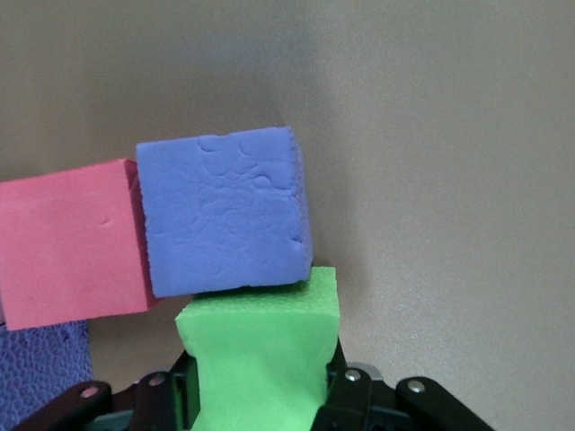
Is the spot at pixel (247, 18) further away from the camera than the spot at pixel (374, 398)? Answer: Yep.
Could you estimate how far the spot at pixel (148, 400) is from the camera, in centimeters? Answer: About 10.0 centimeters.
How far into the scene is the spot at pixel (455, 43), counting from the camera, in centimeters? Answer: About 17.6 centimeters.
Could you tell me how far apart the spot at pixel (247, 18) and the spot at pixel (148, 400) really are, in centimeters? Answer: About 18.2 centimeters.
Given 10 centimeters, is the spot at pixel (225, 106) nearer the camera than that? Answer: Nope.
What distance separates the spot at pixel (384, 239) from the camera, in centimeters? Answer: About 18.2 centimeters.
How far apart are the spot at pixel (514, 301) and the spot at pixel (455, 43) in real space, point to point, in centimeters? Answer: About 13.6 centimeters.
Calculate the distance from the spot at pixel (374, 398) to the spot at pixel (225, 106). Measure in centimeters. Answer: About 15.3 centimeters.
